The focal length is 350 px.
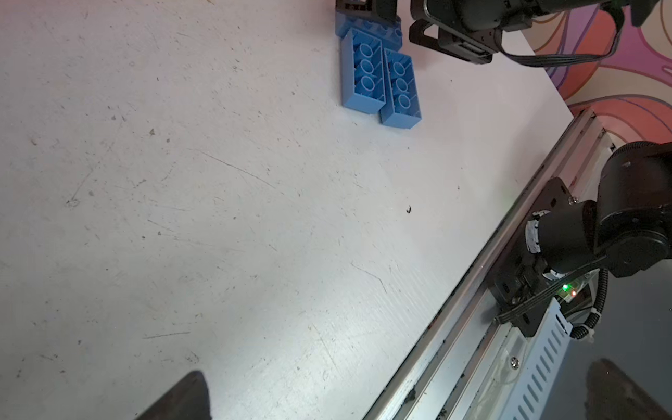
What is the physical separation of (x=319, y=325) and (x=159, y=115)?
0.165 metres

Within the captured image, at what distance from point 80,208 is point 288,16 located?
0.205m

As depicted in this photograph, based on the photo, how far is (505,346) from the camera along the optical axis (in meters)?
0.307

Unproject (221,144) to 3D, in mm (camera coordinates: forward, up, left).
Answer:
(249, 42, 76)

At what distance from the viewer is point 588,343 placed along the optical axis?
1.182 feet

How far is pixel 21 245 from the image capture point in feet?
0.636

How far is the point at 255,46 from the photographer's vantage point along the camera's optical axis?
0.281 m

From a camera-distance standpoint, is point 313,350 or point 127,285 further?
point 313,350

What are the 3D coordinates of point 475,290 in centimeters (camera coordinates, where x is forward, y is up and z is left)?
(31.5, -6.9, -13.1)

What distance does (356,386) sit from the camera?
0.245m

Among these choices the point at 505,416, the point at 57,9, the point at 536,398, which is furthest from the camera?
the point at 536,398

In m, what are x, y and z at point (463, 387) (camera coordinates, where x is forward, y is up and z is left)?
(0.286, -0.138, -0.107)

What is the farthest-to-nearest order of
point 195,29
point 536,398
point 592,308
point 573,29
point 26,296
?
point 573,29, point 592,308, point 536,398, point 195,29, point 26,296

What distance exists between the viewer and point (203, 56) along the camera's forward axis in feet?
0.852

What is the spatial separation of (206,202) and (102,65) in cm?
9.8

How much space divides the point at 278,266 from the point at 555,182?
14.08 inches

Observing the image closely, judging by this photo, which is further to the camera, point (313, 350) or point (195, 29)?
point (195, 29)

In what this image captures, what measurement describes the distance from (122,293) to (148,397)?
52 millimetres

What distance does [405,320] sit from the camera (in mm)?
275

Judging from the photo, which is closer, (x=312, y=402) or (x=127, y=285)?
(x=127, y=285)

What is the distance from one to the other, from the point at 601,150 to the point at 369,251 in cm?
46.5

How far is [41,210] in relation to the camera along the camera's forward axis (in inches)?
7.89

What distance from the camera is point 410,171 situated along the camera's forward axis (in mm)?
317
